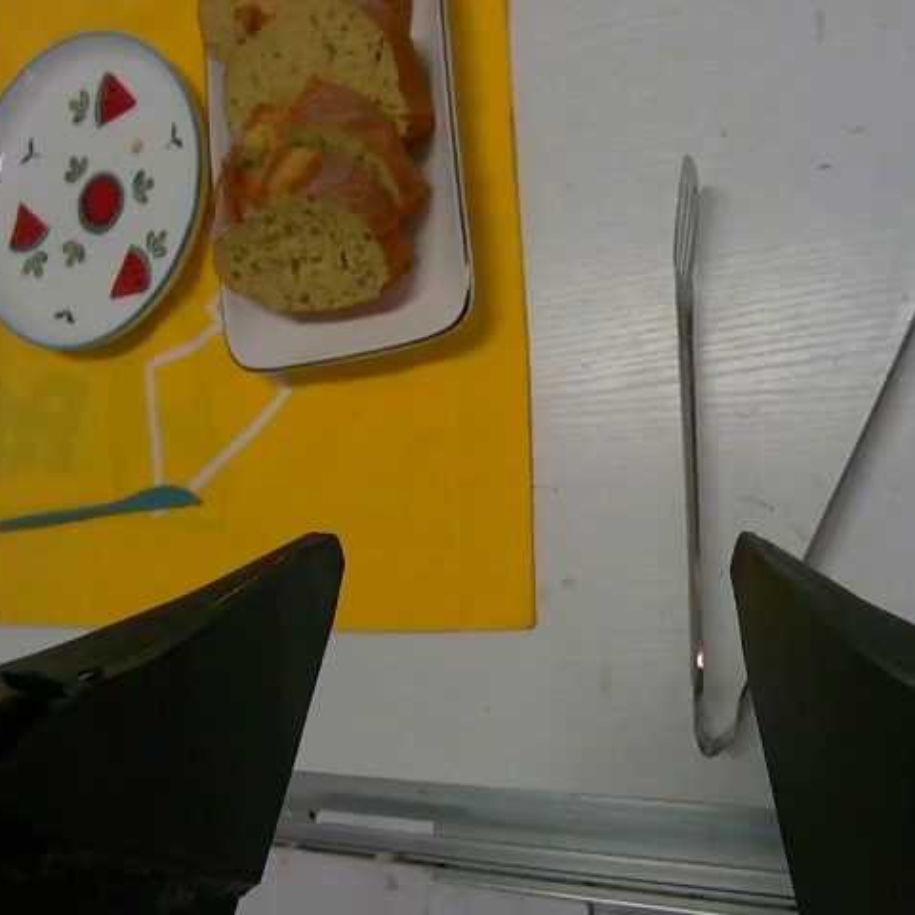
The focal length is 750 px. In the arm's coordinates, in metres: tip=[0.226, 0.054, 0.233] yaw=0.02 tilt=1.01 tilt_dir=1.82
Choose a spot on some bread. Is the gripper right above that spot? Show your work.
Bread: at (347, 42)
Spot straight below the gripper: (709, 539)
Offset right in the image ~ -0.164 m
Offset up in the image ~ 0.244 m
Image right, in the arm's axes = (cos(yaw), sin(yaw)) = (cos(0.02), sin(0.02)) = (1.000, 0.020)
Image up, in the arm's axes = (-sin(yaw), cos(yaw)) = (-0.020, 1.000)
Move = offset right * image right + offset up * image up = -0.164 * (1.000, 0.020) + 0.244 * (-0.020, 1.000) = (-0.169, 0.241) m
Goal = tip + move = (0.226, 0.054) + (-0.169, 0.241) = (0.057, 0.295) m
Length of the move = sqrt((-0.169)**2 + 0.241**2) = 0.294 m
Lined up (within 0.02 m)? 0.294 >= 0.02, so no
